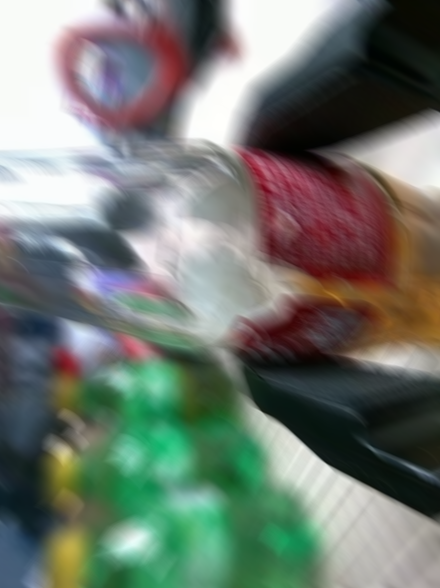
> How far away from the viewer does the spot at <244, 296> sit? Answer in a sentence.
The camera is 7.3 cm from the spot at <244, 296>.
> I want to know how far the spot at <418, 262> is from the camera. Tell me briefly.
Roughly 8.0 cm from the viewpoint.
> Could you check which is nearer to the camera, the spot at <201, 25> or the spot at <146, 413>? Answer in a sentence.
The spot at <201, 25> is in front.
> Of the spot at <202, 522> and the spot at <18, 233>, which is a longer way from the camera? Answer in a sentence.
The spot at <202, 522> is the farther one.
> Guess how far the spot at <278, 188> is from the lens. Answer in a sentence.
I'd estimate 7.2 cm.
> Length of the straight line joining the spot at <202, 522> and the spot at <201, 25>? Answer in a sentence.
They're about 25.3 cm apart.
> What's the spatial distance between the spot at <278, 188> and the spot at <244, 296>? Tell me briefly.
About 2.3 cm apart.
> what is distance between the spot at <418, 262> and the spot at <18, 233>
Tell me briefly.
Roughly 8.3 cm.
